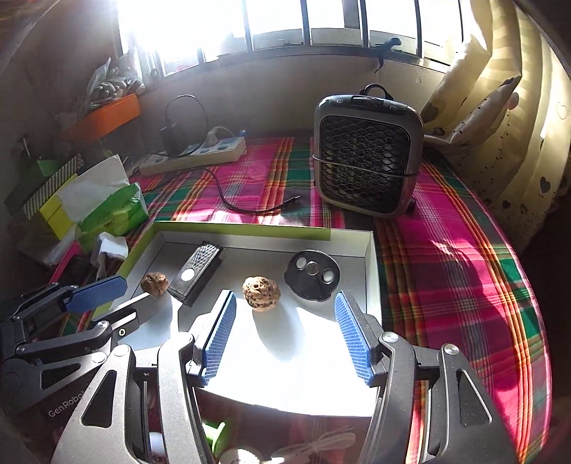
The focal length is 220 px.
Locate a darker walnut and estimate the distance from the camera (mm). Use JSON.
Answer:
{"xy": [154, 284], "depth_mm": 180}

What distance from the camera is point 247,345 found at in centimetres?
15.6

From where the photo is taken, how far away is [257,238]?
21.1 cm

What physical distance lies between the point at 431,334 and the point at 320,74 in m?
0.525

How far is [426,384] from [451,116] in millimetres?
492

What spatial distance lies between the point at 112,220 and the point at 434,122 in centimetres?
61.9

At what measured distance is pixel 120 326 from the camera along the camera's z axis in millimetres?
94

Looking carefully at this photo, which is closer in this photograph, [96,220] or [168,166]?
[96,220]

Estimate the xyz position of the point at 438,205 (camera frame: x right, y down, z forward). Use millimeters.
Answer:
(219, -48, 251)

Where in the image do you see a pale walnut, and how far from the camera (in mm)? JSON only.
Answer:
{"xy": [261, 288], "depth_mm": 159}

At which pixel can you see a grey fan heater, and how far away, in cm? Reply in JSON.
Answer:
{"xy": [366, 164], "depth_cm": 19.9}

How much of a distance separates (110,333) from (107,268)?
0.195m

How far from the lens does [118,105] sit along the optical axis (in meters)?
0.372

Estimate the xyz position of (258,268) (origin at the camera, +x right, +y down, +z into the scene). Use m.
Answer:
(-0.024, 0.027, 0.207)

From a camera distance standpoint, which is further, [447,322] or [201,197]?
[201,197]

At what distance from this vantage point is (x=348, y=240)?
18.9 cm

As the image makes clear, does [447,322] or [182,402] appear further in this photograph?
[447,322]

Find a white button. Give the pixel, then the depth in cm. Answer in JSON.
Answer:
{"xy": [187, 275], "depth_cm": 18.3}

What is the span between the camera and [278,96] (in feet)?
1.464

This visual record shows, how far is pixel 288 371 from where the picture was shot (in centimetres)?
13.9

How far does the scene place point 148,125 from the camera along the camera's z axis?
512 millimetres
